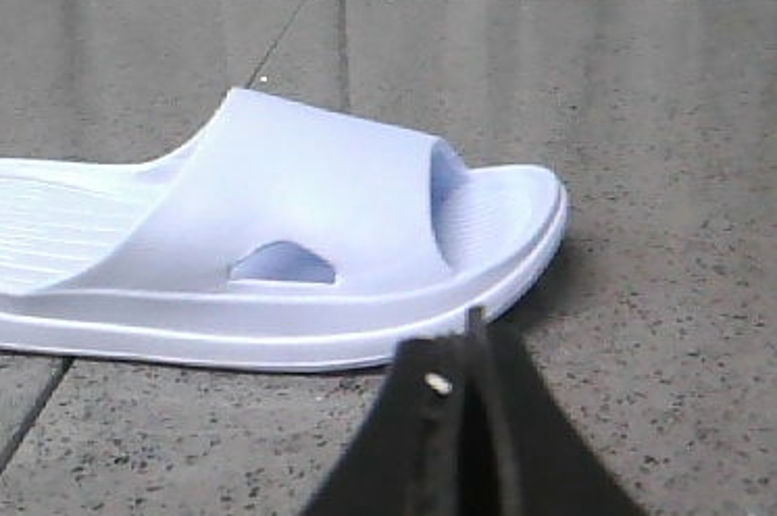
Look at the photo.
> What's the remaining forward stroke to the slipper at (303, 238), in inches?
6.9 inches
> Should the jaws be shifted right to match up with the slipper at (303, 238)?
No
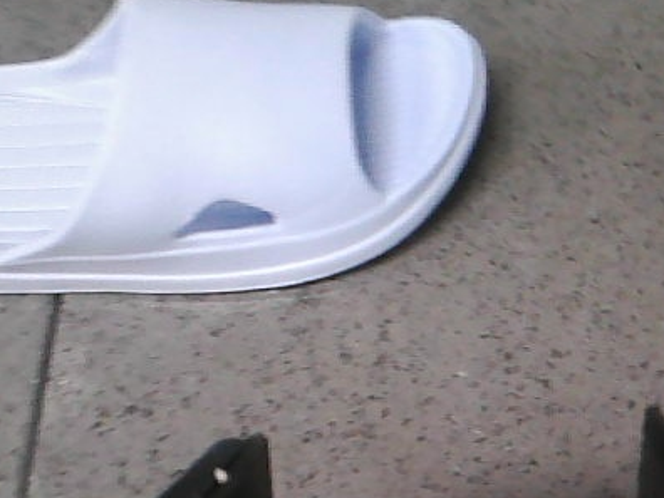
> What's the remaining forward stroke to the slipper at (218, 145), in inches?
6.2 inches
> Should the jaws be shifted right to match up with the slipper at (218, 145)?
No
